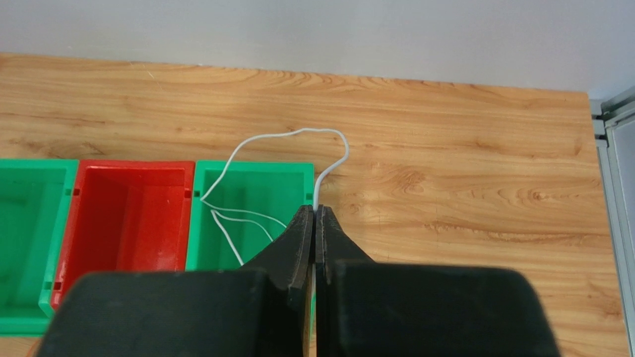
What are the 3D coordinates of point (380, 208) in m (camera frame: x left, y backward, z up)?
(-0.082, -0.392, -0.039)

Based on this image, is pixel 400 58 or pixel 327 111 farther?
pixel 327 111

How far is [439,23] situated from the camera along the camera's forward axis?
0.33 metres

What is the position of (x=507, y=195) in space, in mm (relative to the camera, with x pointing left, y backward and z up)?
(-242, -396, -23)

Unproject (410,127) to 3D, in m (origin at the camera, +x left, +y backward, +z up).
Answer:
(-0.127, -0.419, 0.065)

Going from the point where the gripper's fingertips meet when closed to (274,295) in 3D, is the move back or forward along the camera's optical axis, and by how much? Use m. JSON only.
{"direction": "back", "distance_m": 0.107}

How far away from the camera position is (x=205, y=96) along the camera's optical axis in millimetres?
431

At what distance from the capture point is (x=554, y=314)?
1.186 feet

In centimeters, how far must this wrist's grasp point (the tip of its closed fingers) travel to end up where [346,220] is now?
24.5

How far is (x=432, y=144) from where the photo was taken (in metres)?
0.41

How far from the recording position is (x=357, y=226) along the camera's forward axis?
1.268 ft

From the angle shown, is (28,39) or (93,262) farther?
(28,39)

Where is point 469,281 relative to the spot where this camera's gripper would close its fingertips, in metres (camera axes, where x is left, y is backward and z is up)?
(-0.017, 0.116, 0.006)

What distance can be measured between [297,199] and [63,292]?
247 millimetres

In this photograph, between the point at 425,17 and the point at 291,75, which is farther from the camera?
the point at 291,75

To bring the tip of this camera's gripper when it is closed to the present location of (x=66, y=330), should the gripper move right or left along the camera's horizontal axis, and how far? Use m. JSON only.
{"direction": "left", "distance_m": 0.023}

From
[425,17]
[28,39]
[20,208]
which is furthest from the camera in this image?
[28,39]

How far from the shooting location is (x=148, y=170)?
32.9 centimetres

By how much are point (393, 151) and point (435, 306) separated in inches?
15.45

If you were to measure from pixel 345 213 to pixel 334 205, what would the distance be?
1.7cm

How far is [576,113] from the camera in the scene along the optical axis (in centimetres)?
42.4

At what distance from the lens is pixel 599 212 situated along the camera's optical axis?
0.39m

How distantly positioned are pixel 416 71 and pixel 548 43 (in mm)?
142

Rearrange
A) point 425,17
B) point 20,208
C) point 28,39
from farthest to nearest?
point 28,39 > point 20,208 > point 425,17

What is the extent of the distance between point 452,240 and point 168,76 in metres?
0.43

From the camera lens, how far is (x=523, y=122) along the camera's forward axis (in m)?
0.42

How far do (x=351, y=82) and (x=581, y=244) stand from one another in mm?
348
